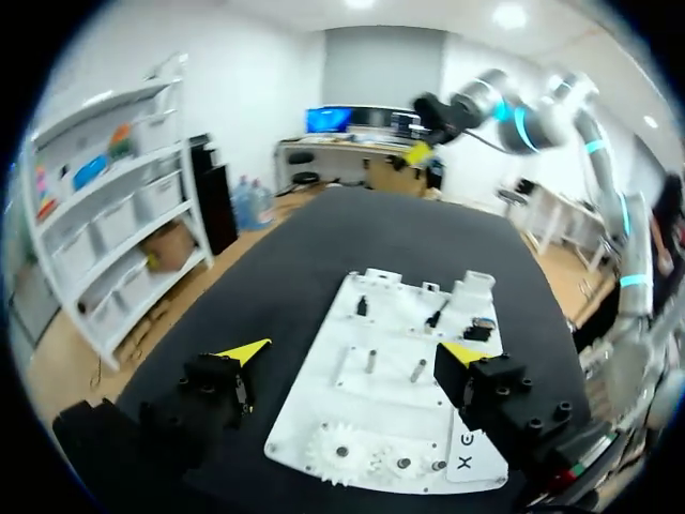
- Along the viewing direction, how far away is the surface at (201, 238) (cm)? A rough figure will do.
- approximately 132 cm
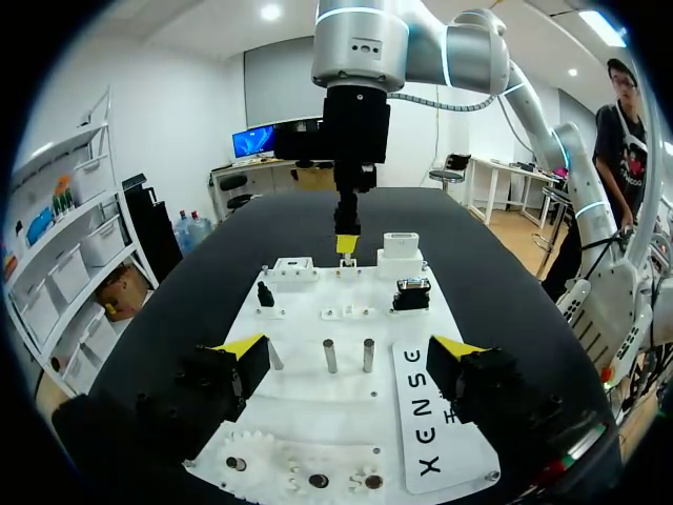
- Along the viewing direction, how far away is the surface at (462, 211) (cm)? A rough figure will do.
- approximately 53 cm
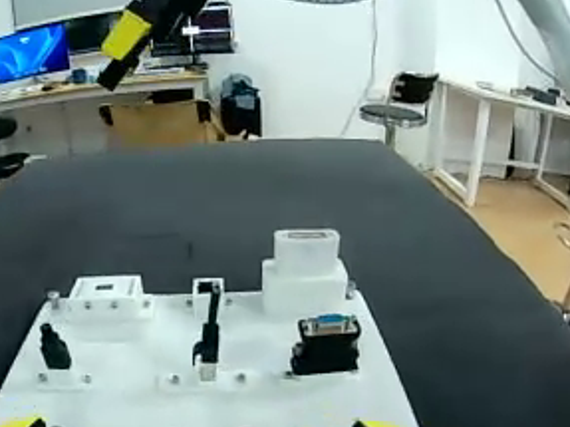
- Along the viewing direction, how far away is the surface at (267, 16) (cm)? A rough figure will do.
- approximately 272 cm
